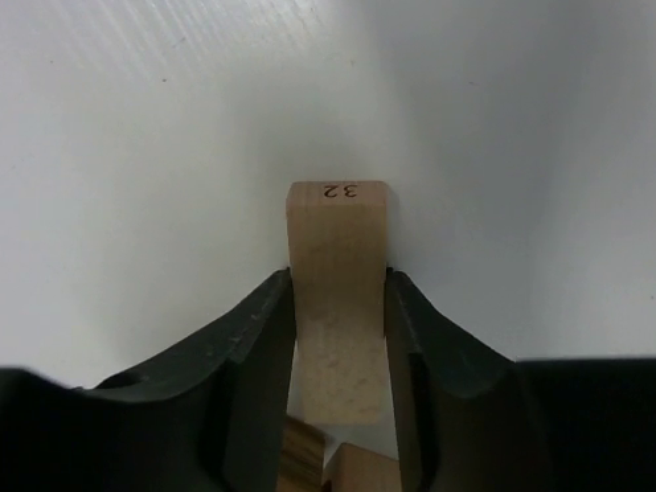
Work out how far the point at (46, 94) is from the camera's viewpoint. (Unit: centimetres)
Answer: Somewhere near 12.9 centimetres.
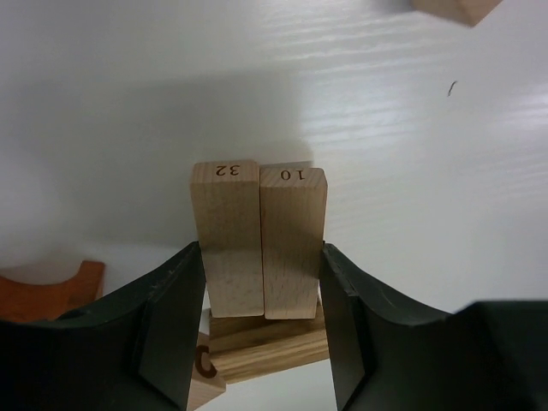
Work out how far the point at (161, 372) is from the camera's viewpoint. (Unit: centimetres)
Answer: Somewhere near 8.9 centimetres.
